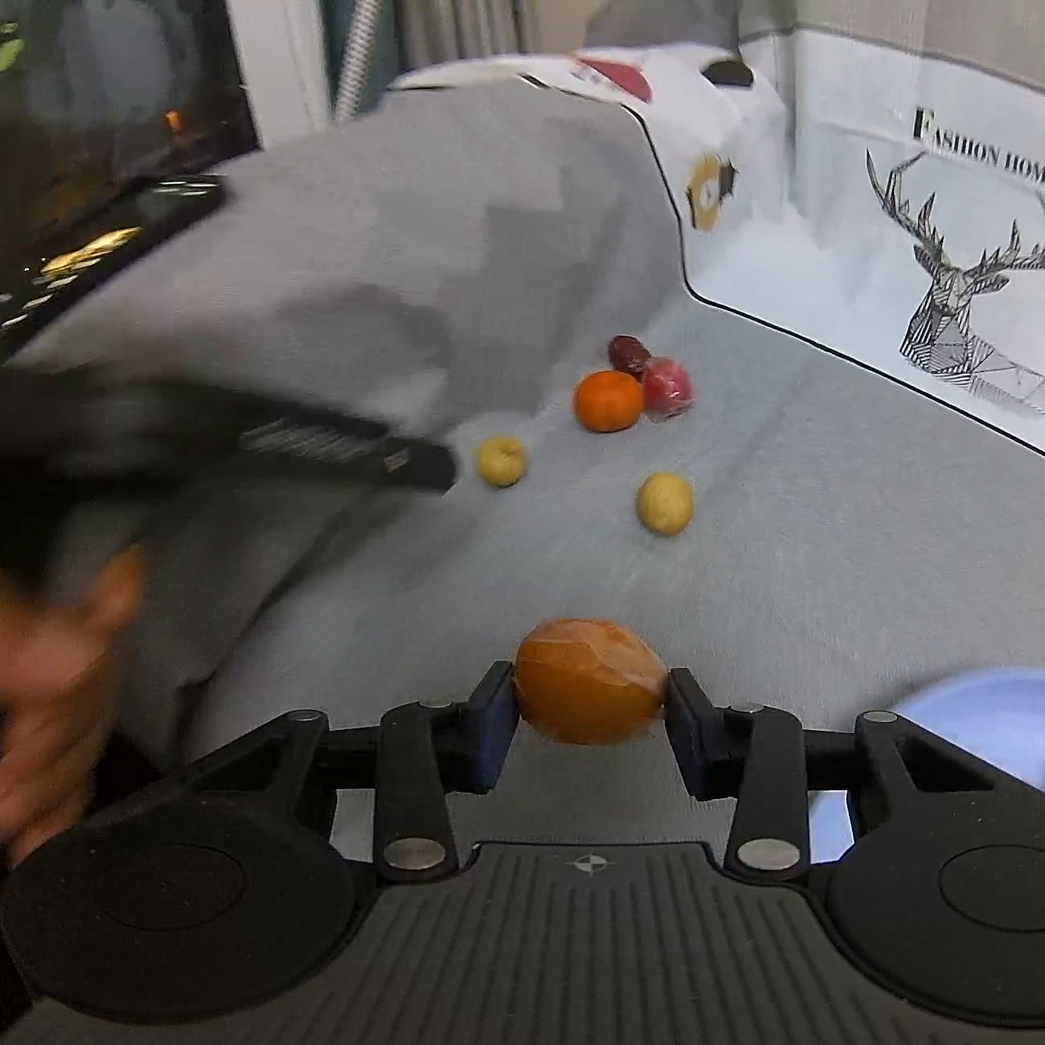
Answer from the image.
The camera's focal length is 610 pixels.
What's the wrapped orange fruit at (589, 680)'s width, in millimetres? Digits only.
33
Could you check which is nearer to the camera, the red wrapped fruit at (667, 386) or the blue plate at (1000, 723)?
blue plate
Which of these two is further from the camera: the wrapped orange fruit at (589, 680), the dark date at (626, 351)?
dark date
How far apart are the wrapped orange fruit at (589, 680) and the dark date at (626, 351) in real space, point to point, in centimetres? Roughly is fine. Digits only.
26
